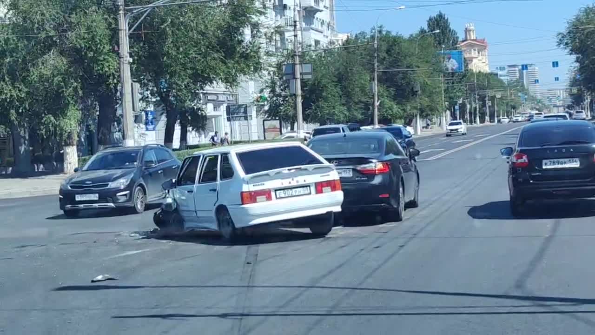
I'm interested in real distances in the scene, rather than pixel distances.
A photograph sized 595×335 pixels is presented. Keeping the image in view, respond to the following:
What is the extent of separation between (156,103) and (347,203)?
31653mm

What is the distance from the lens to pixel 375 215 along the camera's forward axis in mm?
15438

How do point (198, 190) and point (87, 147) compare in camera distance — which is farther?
point (87, 147)

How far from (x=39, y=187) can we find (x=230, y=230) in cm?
2017

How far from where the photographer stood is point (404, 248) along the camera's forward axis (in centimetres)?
1134

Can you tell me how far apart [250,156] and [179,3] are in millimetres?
15375

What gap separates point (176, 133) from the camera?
223 feet

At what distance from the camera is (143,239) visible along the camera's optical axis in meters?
14.2

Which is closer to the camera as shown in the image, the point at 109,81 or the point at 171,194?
the point at 171,194

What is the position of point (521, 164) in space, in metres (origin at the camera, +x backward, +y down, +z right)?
(-13.92, -0.05, 3.73)

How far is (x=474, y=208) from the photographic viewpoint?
1627cm

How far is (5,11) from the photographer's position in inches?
1614

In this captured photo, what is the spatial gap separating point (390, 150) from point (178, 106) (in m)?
27.7

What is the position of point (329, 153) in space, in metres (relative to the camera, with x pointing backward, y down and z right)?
(-14.39, -0.24, 0.55)

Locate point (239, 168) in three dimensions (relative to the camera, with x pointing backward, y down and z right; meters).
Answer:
(-12.51, 0.01, -0.86)

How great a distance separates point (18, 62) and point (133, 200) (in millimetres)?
18679

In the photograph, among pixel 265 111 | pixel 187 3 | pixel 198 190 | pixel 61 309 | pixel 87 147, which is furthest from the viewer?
pixel 265 111

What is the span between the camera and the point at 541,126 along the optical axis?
14.9 metres

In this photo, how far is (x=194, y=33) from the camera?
36531mm

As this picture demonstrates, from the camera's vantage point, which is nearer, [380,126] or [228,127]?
[380,126]

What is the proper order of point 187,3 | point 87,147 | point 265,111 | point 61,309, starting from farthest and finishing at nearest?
point 265,111, point 87,147, point 187,3, point 61,309

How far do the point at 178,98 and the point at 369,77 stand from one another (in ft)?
119

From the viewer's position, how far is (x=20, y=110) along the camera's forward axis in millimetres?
35375
